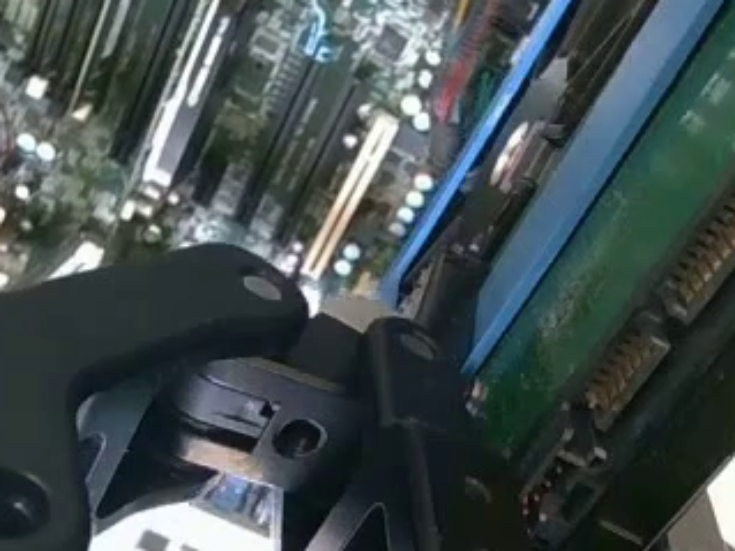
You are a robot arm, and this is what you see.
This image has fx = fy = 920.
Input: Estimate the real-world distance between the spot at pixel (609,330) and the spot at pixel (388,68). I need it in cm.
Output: ~33.3 centimetres
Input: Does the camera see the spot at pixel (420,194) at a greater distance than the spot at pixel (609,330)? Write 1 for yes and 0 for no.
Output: 1
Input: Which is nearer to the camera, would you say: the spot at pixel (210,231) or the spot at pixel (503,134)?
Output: the spot at pixel (503,134)
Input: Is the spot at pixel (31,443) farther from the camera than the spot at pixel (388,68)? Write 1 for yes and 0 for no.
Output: 0
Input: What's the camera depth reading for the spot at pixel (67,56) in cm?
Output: ~43.4 centimetres
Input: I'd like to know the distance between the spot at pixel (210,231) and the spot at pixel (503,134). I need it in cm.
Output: ~30.7 centimetres
